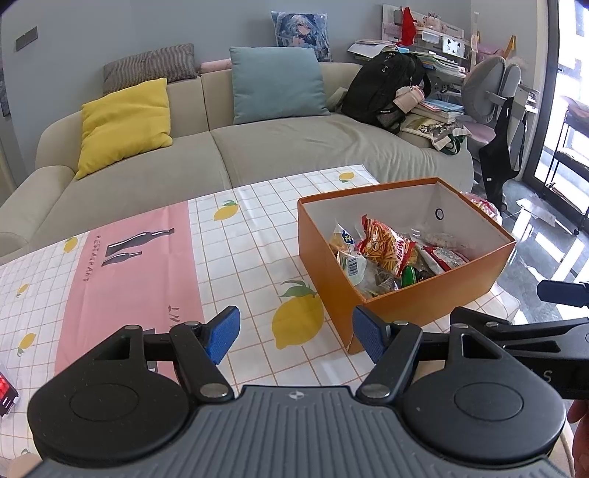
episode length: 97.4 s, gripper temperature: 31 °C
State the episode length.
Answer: 97.4 s
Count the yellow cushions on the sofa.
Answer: There is one yellow cushion on the sofa.
Which one is less deep in the scene, the pink panel @ [140, 265] or the orange box @ [434, 298]?
Answer: The orange box
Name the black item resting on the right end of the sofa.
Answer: A backpack
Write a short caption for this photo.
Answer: Box of snacks on a lemon-print tablecloth
